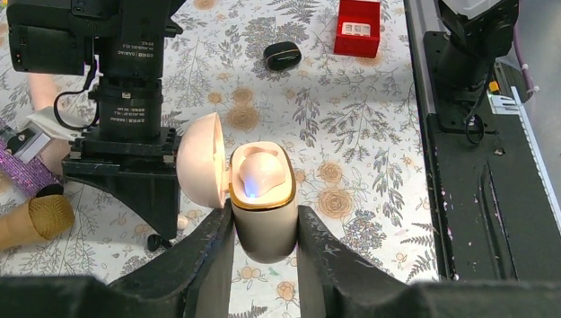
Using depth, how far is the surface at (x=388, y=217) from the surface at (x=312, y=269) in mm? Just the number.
364
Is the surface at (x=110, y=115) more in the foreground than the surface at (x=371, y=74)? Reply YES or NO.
YES.
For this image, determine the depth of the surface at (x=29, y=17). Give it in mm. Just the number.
286
